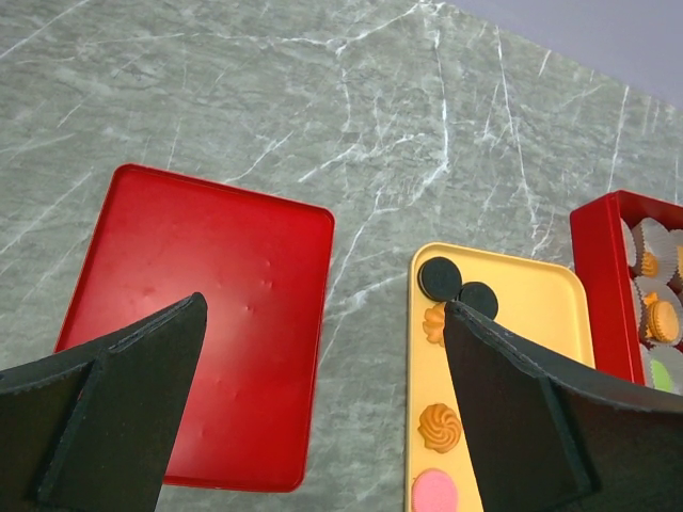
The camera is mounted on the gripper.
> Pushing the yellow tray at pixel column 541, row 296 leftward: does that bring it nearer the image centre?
Yes
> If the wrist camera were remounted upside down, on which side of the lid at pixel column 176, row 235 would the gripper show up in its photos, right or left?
Left
